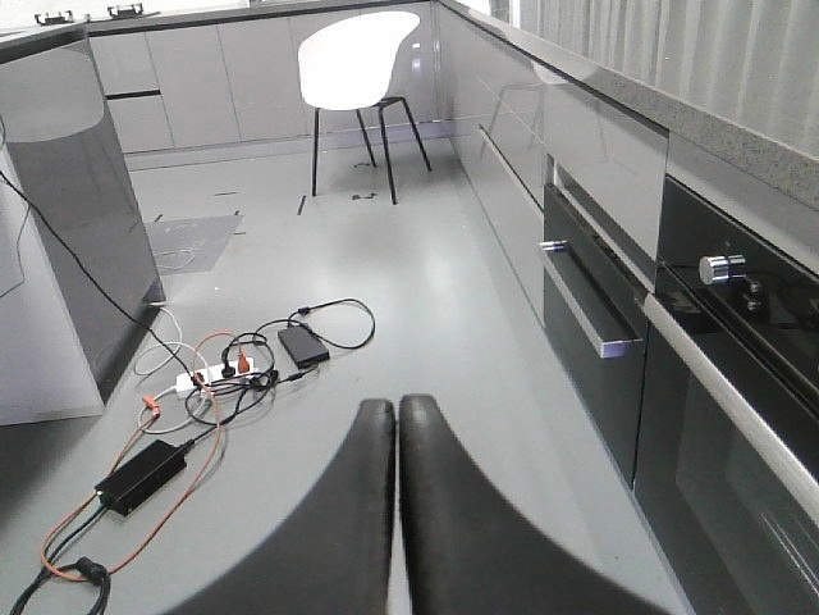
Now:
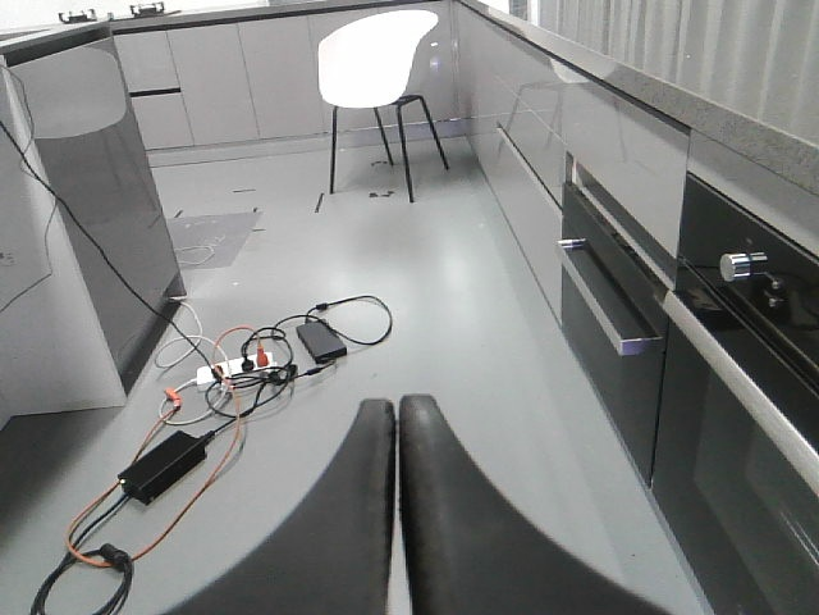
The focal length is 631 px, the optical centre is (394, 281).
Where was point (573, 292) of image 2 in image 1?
[555, 294]
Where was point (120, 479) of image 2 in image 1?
[98, 491]
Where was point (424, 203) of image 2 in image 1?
[406, 204]
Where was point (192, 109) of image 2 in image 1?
[172, 111]
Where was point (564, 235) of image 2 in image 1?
[546, 236]
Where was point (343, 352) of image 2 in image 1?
[325, 357]
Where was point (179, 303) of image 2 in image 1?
[159, 308]
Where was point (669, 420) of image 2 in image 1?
[651, 423]
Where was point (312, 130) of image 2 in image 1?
[294, 131]
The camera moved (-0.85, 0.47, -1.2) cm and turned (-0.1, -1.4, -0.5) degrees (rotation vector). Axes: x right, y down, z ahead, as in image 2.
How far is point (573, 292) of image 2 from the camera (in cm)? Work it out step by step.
Match in image 1: (555, 294)
Lens distortion: small
With the camera's turn undone = (555, 294) rotated by (0.1, 1.4, 0.5) degrees = (571, 294)
Shift in x = 571 − 573 = -2 px, too small to triangulate
Depth ≈ 151.2 cm
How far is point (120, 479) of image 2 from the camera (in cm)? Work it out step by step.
Match in image 1: (98, 491)
Lens distortion: small
With the camera's turn undone = (98, 491) rotated by (0.1, 1.4, 0.5) degrees = (115, 485)
Shift in y = 485 − 479 = 6 px, too small to triangulate
Depth ≈ 137.6 cm
